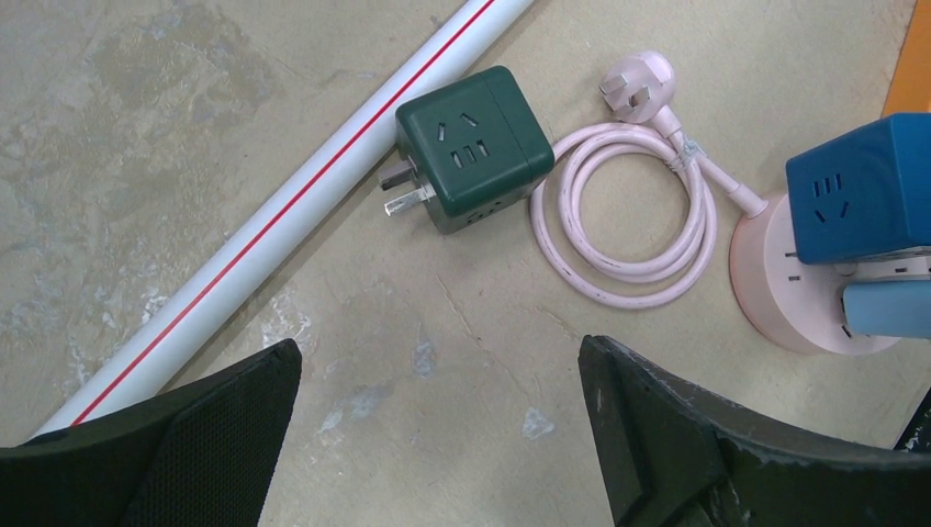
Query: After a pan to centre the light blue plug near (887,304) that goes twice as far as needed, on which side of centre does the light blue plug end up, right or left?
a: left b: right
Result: a
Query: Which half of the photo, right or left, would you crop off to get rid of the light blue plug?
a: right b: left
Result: a
